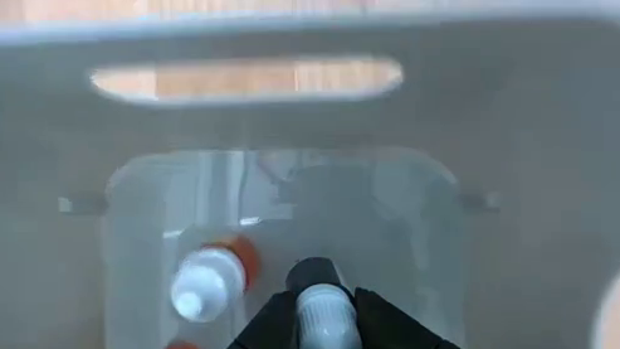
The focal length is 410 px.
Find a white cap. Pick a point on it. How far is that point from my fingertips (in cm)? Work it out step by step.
Where the fingertips would meet: pixel (320, 302), depth ≈ 11.0 cm
White cap: pixel (208, 287), depth ≈ 10.2 cm
Forward = object depth - fingertip depth = 10.2 - 11.0 = -0.8 cm
Right of the fingertips ≈ -2.9 cm
Down from the fingertips ≈ -0.5 cm
Straight-line distance = √(forward² + right² + down²) = √((-0.8)² + (-2.9)² + (-0.5)²) = 3.0 cm
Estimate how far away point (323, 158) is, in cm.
13.1
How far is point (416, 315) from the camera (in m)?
0.132
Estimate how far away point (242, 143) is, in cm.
13.4
